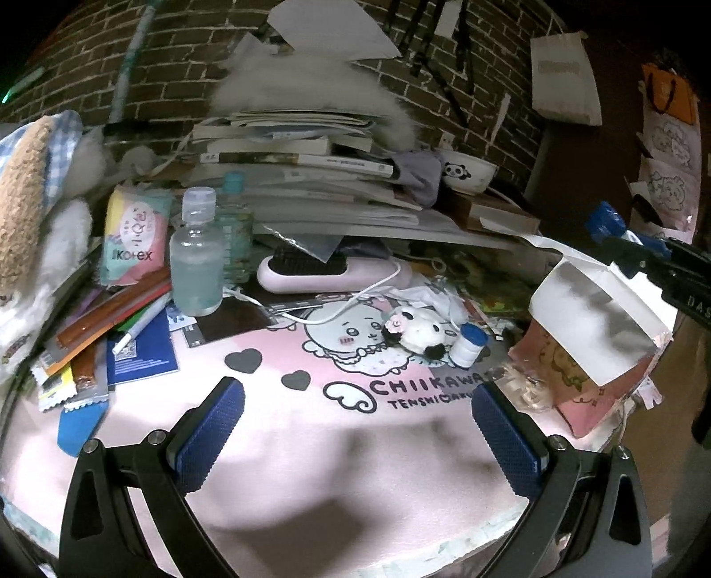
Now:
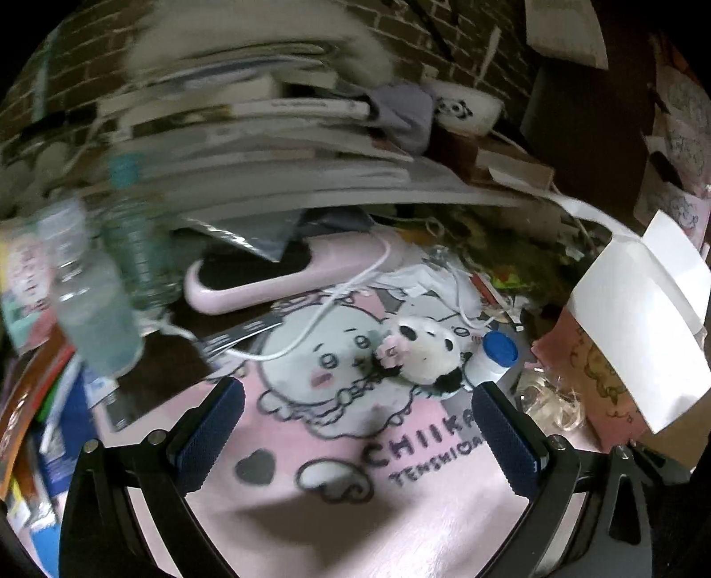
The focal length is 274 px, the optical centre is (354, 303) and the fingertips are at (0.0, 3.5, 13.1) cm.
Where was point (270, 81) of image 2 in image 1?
[327, 141]
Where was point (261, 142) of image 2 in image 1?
[319, 185]
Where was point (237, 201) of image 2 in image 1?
[300, 222]
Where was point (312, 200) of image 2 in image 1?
[350, 230]
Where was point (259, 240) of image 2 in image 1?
[314, 248]
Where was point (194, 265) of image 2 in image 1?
[267, 257]
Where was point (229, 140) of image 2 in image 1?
[297, 180]
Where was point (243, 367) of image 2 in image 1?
[294, 325]
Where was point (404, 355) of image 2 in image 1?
[404, 327]
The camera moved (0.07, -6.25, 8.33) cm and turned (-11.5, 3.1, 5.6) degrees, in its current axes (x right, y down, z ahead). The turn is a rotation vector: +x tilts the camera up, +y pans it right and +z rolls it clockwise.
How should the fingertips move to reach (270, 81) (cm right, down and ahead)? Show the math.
Match in image 1: (327, 141)
Lens distortion: too large to triangulate
Depth ≈ 17.0 cm
Right of the camera ≈ -7.3 cm
Down from the camera ≈ -19.2 cm
From the fingertips = (right, down, depth) − fingertips = (-7.3, -19.2, 17.0) − (0.0, 3.5, 13.1) = (-7.3, -22.7, 3.9) cm
Would closing now pinch that exact spot? no
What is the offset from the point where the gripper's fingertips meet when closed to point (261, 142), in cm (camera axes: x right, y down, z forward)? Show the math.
Match in image 1: (319, 185)
Lens distortion: too large to triangulate
Depth ≈ 18.5 cm
Right of the camera ≈ -7.5 cm
Down from the camera ≈ -13.1 cm
From the fingertips = (right, down, depth) − fingertips = (-7.5, -13.1, 18.5) − (0.0, 3.5, 13.1) = (-7.5, -16.6, 5.4) cm
Would closing now pinch that exact spot? no
